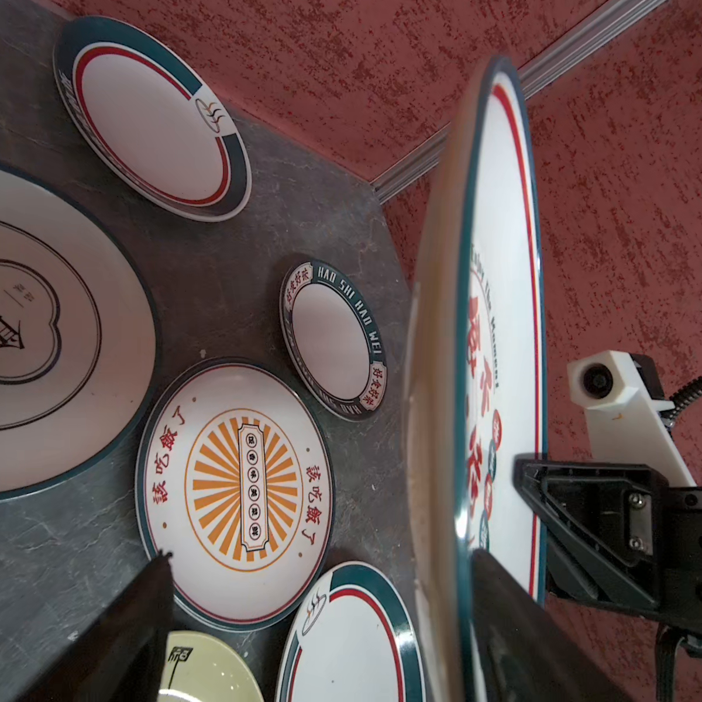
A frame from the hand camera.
For the fingers to point straight at the teal-rimmed white plate at pixel <350, 656>, how much horizontal and vertical travel is needed in centimeters? Digits only. Count right and down as positive.
[2.7, 27.3]
For the fingers to point straight at the large teal-rimmed plate at pixel <451, 505>, how much horizontal and vertical travel is needed in centimeters? Digits only. Positive means right and down.
[2.4, -3.1]
how much further does the gripper need to advance to be level with the teal-rimmed white plate at pixel <350, 656>
Give it in centimeters. Digits only.
12.4
